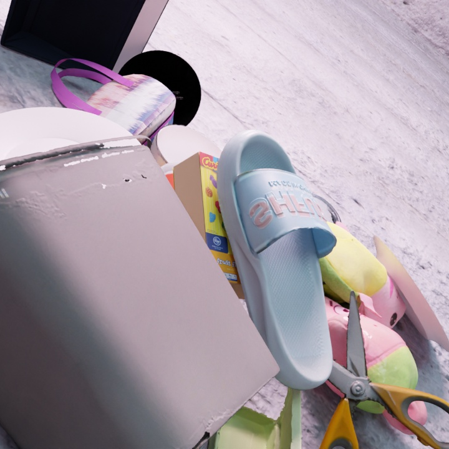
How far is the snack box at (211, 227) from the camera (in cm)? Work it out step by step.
Edge pixels: (211, 155), (238, 297)
Actual span ≈ 14.2 cm
Span in pixels = √((238 - 211)² + (297 - 155)²) = 145 px
Focal length ≈ 570 px
Distance from the camera = focal length · actual span / span in pixels = 570 · 14.2 / 145 = 55.8 cm
